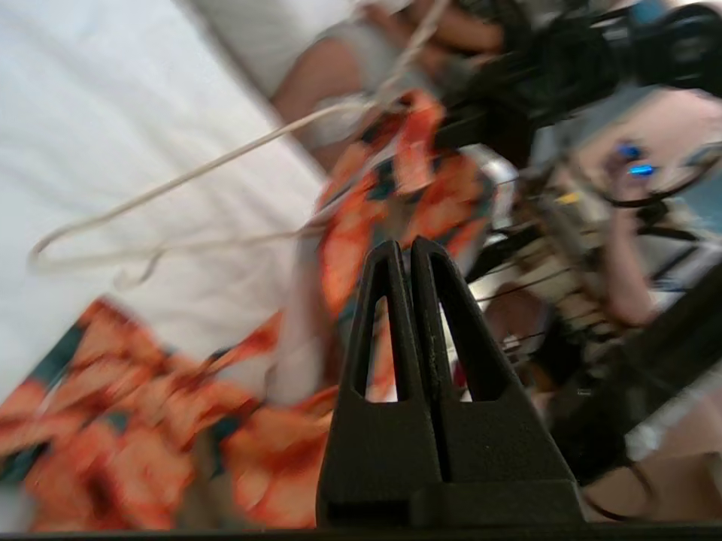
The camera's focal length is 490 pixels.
1. From the camera, how far is point (224,138)?
Roughly 23.8 inches from the viewpoint.
2. Distance from point (140,123) to point (20,141)?
roughly 5.1 inches
3. Which would the camera see as farther away: point (119,197) or point (498,94)?
Point (119,197), it's more distant.
4. closest to cam between point (140,123) and point (20,141)?
Point (20,141) is closer.
5. What's the depth to point (162,192)?
The camera is 18.8 inches from point (162,192).
